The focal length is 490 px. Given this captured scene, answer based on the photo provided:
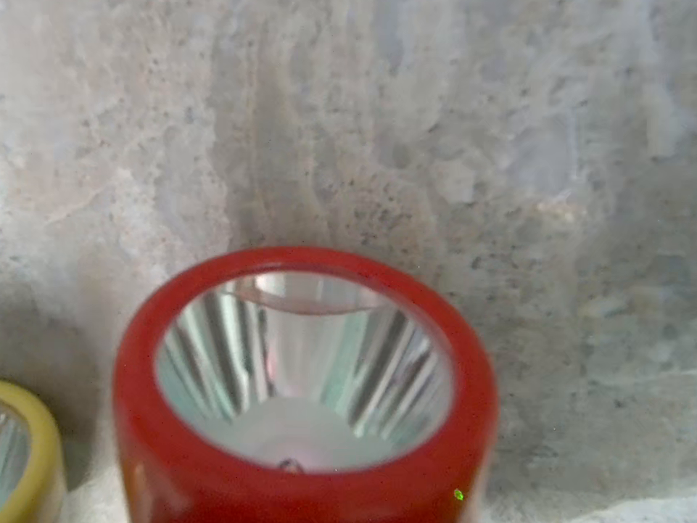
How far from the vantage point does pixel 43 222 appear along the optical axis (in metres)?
0.08

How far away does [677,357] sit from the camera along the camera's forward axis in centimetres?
9.4

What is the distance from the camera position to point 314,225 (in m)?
0.09

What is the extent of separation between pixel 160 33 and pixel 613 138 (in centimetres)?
7.2

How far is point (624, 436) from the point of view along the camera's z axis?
0.10 meters

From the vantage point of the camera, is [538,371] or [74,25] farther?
[538,371]

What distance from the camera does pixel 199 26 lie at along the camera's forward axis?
73 millimetres

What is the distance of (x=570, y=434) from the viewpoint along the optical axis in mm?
100

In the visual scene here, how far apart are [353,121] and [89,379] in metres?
0.07

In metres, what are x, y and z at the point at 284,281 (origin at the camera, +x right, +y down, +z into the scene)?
(-0.011, 0.003, 0.082)

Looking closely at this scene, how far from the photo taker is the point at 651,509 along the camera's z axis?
0.346ft

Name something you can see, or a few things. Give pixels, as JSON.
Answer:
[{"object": "red flashlight", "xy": [302, 472]}]

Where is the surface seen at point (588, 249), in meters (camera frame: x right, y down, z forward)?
(0.038, -0.002, 0.087)

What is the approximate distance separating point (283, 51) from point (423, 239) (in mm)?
37

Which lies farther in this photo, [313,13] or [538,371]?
[538,371]

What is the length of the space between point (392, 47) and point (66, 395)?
0.299 ft

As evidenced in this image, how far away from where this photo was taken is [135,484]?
0.197 ft

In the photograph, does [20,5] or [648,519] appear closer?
[20,5]
